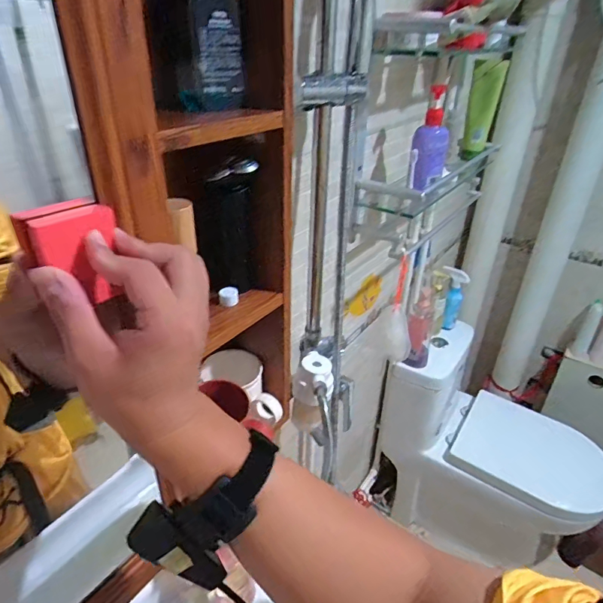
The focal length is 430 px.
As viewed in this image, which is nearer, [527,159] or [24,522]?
[24,522]

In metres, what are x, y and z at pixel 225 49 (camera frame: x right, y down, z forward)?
(-0.068, -0.227, 0.391)

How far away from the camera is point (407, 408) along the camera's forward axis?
143.2 cm

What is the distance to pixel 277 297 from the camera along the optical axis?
20.88 inches

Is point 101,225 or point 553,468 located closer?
point 101,225

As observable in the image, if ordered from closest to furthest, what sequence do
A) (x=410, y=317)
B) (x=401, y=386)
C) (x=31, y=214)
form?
(x=31, y=214), (x=410, y=317), (x=401, y=386)

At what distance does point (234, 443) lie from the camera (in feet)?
0.964

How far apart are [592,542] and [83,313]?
176.8 cm

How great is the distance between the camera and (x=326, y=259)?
0.782 m

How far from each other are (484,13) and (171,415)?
28.94 inches

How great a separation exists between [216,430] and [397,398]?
48.12 inches

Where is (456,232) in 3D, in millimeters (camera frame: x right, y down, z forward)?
(516, -230, 1442)

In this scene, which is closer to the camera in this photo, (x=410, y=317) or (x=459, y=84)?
(x=459, y=84)

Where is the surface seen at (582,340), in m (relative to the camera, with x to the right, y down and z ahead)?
(0.912, 0.126, 1.402)

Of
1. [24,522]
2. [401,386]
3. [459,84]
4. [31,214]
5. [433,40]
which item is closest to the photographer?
[31,214]

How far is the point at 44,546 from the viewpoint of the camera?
2.491 ft

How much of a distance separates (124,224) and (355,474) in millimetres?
1564

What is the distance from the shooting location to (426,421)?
1437mm

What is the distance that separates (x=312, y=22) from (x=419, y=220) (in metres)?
0.674

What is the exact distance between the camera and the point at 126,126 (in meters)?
0.276

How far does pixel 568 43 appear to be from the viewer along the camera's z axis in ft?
3.976

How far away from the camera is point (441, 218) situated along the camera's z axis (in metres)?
1.173

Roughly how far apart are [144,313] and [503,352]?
181.4cm
